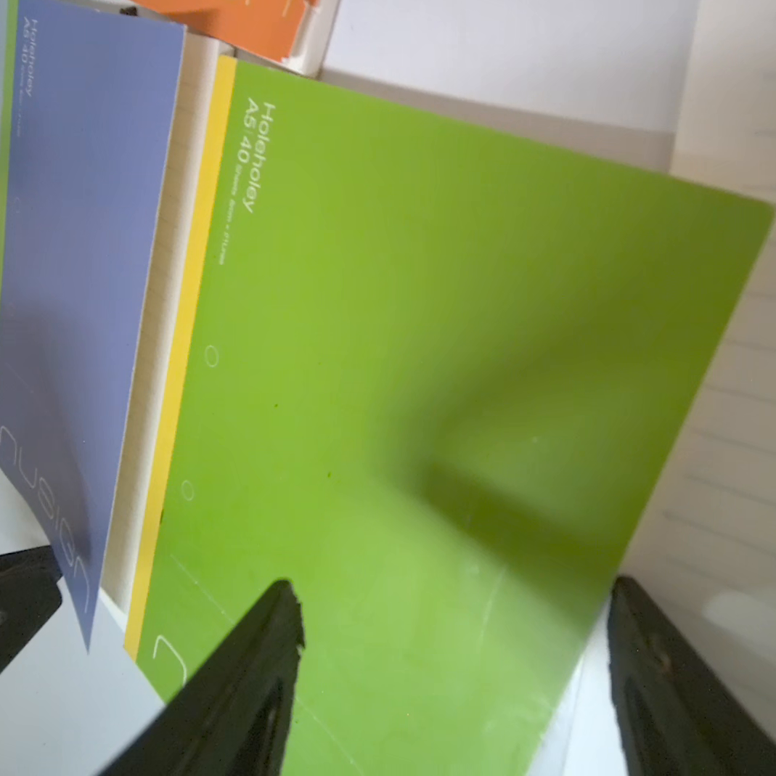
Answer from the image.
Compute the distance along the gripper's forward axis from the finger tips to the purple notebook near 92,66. about 132 mm
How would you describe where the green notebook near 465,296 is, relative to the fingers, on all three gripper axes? right: 5 mm, up: 47 mm, forward: 37 mm
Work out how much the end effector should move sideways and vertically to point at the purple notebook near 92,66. left: 125 mm, up: 90 mm
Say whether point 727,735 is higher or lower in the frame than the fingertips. lower
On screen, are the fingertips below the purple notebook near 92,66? yes
